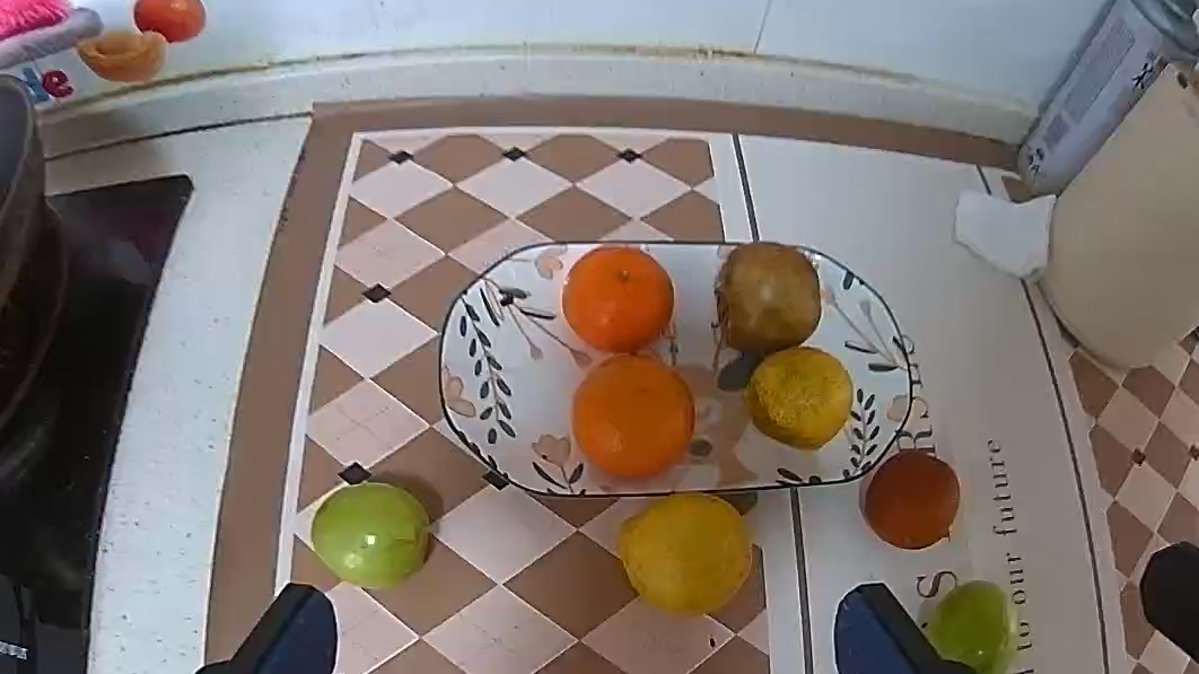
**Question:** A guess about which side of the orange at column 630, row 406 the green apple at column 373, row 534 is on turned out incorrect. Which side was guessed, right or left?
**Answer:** right

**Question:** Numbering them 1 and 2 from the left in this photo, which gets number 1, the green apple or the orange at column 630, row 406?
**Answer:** the green apple

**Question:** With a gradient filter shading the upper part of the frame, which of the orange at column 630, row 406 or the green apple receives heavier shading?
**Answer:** the orange

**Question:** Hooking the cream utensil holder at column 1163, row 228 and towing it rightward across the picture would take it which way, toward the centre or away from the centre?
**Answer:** away from the centre

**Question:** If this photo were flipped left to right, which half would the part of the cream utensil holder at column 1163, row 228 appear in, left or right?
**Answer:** left

